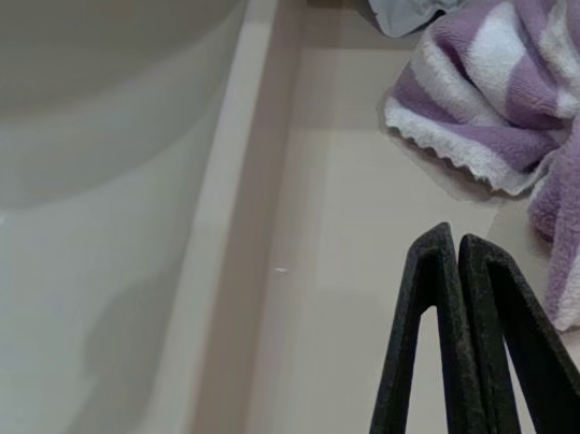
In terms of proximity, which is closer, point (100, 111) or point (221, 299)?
point (221, 299)

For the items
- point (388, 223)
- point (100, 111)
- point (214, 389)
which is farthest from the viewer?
point (100, 111)

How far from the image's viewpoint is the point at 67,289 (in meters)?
0.35

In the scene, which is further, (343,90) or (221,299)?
(343,90)

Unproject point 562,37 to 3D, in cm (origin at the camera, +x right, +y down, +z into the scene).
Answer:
(12.0, -8.0, 29.9)

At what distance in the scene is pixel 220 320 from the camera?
245mm

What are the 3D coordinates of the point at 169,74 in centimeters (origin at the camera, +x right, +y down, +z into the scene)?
(-6.7, -8.2, 43.1)

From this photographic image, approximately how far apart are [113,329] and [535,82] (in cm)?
21.8

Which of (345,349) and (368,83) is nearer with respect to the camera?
(345,349)

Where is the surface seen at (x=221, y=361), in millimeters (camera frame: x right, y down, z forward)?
(-23, 50, 242)

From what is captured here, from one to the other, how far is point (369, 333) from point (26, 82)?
11.23 inches

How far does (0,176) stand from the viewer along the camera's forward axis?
440 millimetres

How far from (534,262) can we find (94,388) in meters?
0.20

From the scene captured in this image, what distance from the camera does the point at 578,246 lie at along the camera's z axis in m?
0.26

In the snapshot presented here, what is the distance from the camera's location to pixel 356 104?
0.38 meters

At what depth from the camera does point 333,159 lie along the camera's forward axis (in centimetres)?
35.7

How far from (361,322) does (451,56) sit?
135 mm

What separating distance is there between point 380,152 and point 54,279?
6.79 inches

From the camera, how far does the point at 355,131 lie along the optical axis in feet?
1.21

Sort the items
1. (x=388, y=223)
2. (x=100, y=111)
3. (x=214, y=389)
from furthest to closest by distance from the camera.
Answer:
(x=100, y=111)
(x=388, y=223)
(x=214, y=389)

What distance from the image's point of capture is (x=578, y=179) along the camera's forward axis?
25.9 centimetres

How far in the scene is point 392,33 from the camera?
0.42 m

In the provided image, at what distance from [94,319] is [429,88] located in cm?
19.1
